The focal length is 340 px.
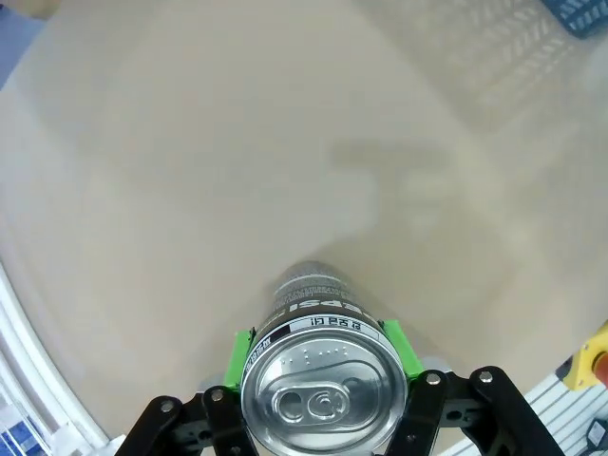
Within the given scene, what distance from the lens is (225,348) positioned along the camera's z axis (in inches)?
10.07

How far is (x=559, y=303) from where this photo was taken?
0.716 ft

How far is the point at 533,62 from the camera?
0.198 m

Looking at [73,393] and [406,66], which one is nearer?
[406,66]

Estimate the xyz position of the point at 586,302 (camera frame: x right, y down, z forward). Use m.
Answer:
(0.226, 0.046, 0.214)

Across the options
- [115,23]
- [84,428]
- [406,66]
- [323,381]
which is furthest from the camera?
[84,428]

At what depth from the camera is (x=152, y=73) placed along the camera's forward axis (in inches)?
9.32

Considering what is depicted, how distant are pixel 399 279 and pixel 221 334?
140mm

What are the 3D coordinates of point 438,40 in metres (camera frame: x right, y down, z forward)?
(0.093, -0.149, 0.207)

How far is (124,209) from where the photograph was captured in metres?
0.253

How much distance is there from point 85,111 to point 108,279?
155 mm

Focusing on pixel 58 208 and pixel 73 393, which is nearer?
pixel 58 208

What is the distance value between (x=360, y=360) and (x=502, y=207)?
0.175 metres

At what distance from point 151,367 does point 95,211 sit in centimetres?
14.5

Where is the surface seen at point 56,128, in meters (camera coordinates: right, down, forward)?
(-0.246, -0.114, 0.255)

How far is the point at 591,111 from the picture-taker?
0.195m

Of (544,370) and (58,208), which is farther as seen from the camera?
(58,208)

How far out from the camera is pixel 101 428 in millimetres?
290

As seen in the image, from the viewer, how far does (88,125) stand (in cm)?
25.0

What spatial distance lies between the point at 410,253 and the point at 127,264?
224 mm

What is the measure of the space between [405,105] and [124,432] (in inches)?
15.58

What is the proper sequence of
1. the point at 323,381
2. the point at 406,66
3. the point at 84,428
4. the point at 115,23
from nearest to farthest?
the point at 323,381 → the point at 406,66 → the point at 115,23 → the point at 84,428

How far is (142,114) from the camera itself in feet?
0.793
